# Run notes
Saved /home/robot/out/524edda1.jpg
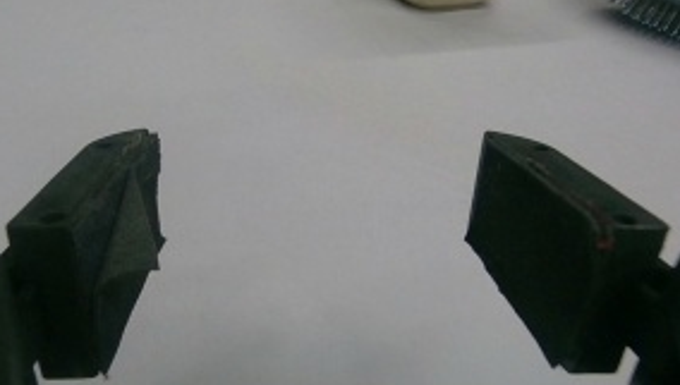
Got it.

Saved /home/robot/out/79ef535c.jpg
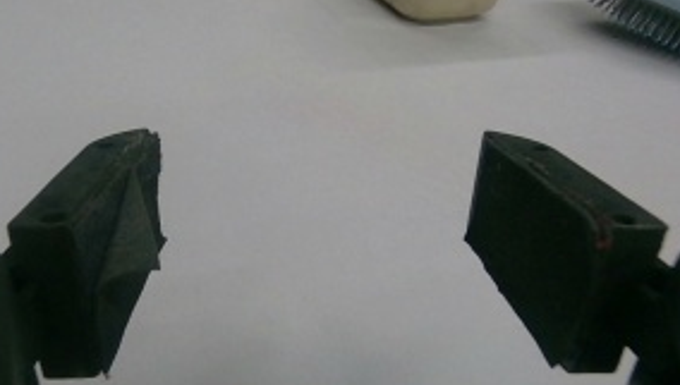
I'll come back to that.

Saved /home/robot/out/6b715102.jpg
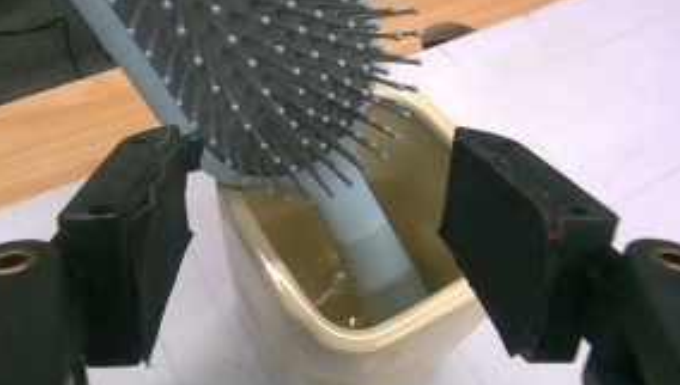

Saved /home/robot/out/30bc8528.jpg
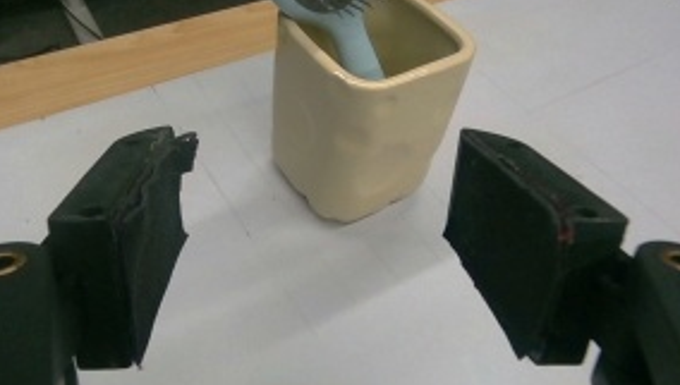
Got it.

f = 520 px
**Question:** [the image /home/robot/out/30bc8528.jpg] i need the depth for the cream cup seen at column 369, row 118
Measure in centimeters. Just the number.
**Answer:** 24.5

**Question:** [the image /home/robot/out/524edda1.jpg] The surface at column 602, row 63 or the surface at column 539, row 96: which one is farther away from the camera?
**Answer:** surface at column 602, row 63

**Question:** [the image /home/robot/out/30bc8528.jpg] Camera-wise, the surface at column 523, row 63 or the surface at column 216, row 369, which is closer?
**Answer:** surface at column 216, row 369

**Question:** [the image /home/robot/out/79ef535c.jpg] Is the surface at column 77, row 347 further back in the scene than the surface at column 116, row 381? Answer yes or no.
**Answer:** no

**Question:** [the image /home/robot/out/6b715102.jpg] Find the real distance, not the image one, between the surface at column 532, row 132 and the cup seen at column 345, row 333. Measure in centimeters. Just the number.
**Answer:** 23.6

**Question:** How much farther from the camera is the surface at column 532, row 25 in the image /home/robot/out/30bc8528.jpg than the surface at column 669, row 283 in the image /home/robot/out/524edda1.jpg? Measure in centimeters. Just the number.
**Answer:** 41.4

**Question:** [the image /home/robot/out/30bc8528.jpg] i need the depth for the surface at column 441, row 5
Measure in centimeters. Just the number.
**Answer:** 49.7

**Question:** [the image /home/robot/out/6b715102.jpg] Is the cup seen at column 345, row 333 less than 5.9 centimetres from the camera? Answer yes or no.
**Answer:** no

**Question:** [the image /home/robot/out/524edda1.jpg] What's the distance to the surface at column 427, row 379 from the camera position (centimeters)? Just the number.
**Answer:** 15.6

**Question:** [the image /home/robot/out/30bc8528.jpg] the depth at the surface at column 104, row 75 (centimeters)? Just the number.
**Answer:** 40.1

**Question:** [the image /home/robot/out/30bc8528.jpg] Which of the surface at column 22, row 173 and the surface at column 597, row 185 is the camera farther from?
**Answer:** surface at column 597, row 185

